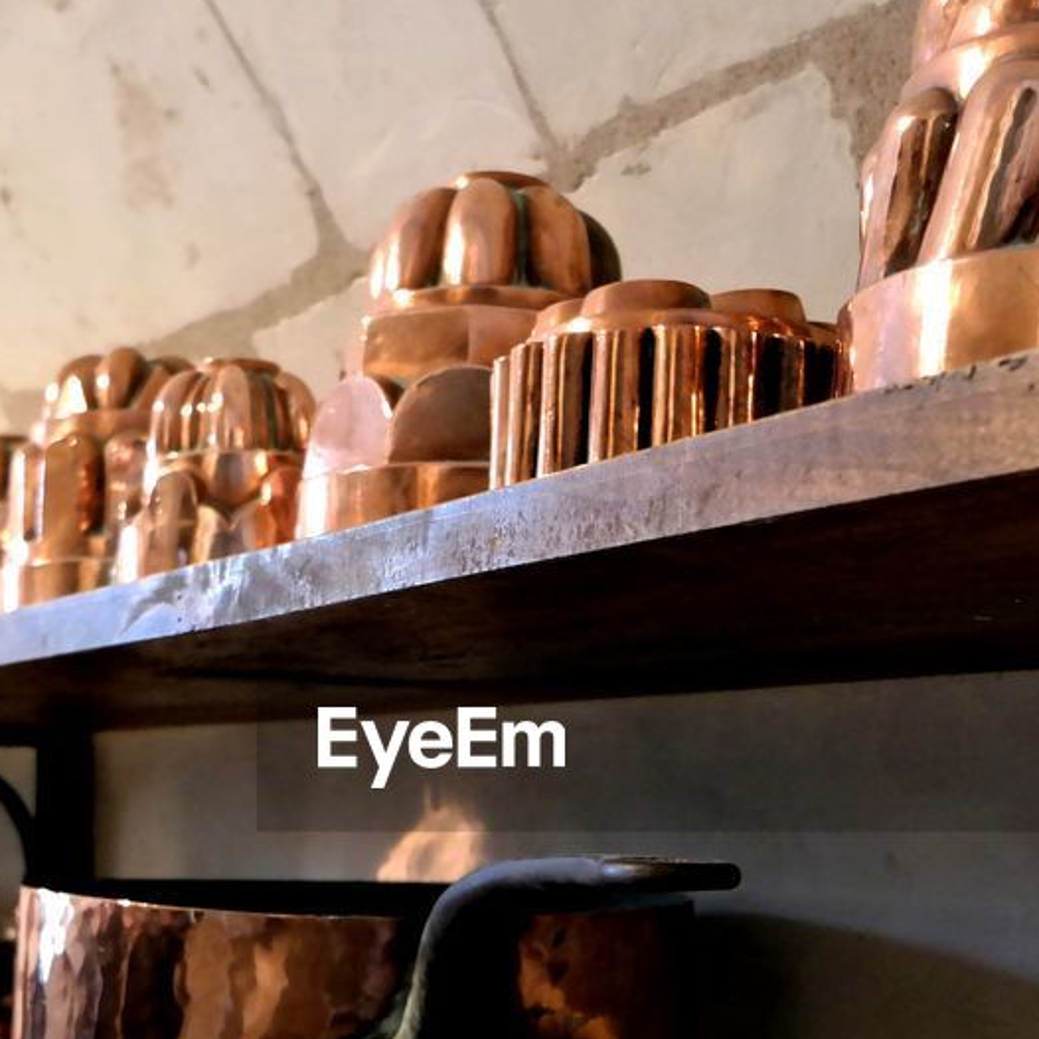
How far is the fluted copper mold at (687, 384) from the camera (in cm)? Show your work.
Edges: (489, 421), (837, 330)
True size: about 10.6 cm
Size in pixels = sqrt((837 - 489)^2 + (421 - 330)^2) = 360 px
Focal length: about 1680 px
Depth = focal length * true size / size in pixels = 1680 * 10.6 / 360 = 49.5 cm
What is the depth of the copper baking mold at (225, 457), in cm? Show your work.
Edges: (212, 358), (212, 560)
True size: about 9.2 cm
Size in pixels = 560 - 358 = 202 px
Depth = focal length * true size / size in pixels = 1680 * 9.2 / 202 = 76.5 cm
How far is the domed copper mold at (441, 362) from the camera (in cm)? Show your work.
Edges: (540, 178), (303, 538)
True size: about 16.8 cm
Size in pixels = sqrt((540 - 303)^2 + (538 - 178)^2) = 431 px
Depth = focal length * true size / size in pixels = 1680 * 16.8 / 431 = 65.5 cm
